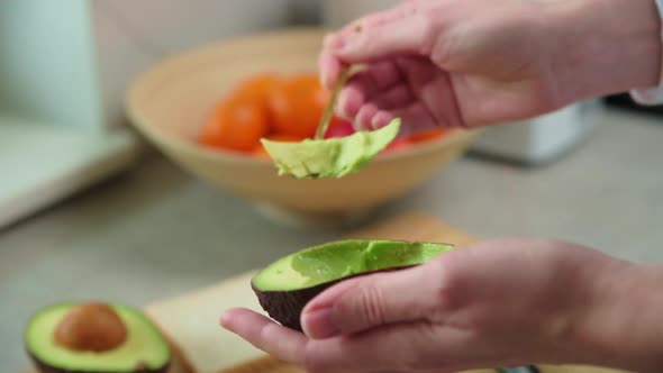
1. From the camera, how far is the avocado half seen at (x=329, y=271), in cm?
59.3 centimetres
2. From the camera, how far is the wooden bowl, in cm?
85.4 centimetres
3. From the camera, how far is pixel (x=607, y=9), in cm?
73.5 centimetres
4. From the camera, how far is pixel (x=278, y=128), in cm?
97.4 centimetres
5. From the camera, how far is pixel (x=252, y=245), in cm?
92.2 centimetres
6. From the camera, how far is pixel (x=237, y=247), in cm?
92.0 centimetres
7. Estimate the true distance between the avocado half seen at (x=329, y=271) and the wooden bowl seen at (x=252, y=176). Measure in cm.
27.1 centimetres
8. I'm wondering how far pixel (x=278, y=128) is from pixel (x=252, y=245). Measure in cm.
10.7 centimetres
